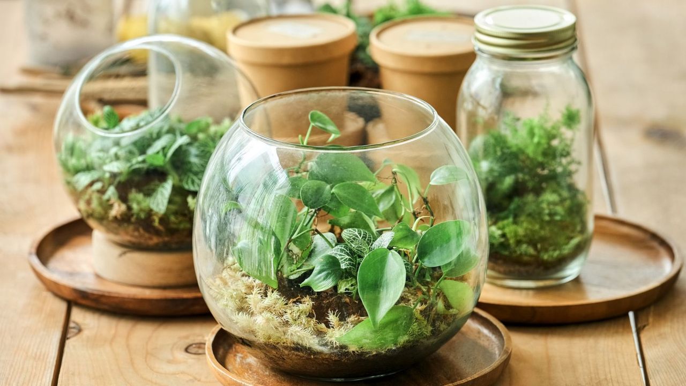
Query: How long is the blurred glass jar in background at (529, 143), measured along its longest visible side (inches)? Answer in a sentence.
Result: At full length, the blurred glass jar in background at (529, 143) measures close to 8.1 in.
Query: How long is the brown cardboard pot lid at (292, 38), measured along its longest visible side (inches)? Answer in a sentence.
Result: At full length, the brown cardboard pot lid at (292, 38) measures close to 4.3 in.
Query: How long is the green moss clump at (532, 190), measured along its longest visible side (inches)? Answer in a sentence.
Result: At full length, the green moss clump at (532, 190) measures close to 4.3 in.
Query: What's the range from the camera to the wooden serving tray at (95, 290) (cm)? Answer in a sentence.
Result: From where the picture was taken, the wooden serving tray at (95, 290) is about 94.7 cm away.
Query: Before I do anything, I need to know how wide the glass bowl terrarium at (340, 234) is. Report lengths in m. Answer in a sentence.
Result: Side to side, the width of the glass bowl terrarium at (340, 234) is about 0.187 m.
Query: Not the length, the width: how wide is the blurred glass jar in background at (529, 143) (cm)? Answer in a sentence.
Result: The blurred glass jar in background at (529, 143) has a width of 9.2 cm.
